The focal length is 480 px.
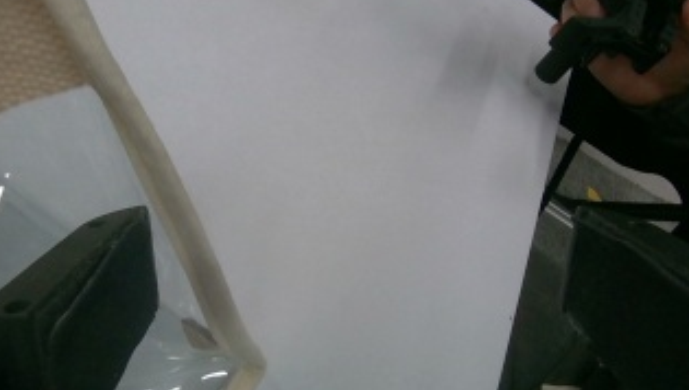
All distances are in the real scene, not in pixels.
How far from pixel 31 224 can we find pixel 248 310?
10.9 cm

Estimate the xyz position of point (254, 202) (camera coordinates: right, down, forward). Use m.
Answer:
(-0.051, 0.004, 0.268)

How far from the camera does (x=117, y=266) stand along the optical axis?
0.236 ft

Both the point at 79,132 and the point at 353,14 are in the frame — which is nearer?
the point at 79,132

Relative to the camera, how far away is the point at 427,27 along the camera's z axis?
1.441 ft

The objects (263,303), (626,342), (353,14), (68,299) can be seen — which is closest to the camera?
(68,299)

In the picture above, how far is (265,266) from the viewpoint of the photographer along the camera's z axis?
25.0 cm

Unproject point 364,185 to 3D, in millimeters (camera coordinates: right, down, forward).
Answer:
(12, -6, 309)

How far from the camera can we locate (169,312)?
0.215 meters

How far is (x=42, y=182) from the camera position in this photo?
8.75 inches

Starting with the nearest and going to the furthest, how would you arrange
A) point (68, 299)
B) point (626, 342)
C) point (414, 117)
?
point (68, 299) → point (626, 342) → point (414, 117)

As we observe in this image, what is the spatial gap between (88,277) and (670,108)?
18.27 inches

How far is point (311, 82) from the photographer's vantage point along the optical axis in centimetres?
33.9

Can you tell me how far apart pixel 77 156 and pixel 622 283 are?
243mm

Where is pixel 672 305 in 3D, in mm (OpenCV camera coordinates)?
(47, 16, 71)

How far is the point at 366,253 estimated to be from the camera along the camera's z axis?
281mm

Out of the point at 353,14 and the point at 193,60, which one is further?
the point at 353,14

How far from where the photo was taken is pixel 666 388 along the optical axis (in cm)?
7.2

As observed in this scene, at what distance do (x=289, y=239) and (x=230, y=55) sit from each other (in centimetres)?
14.0

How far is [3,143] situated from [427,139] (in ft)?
0.879

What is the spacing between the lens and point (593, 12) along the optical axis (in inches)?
14.07

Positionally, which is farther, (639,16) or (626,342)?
(639,16)

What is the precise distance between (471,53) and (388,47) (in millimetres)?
93
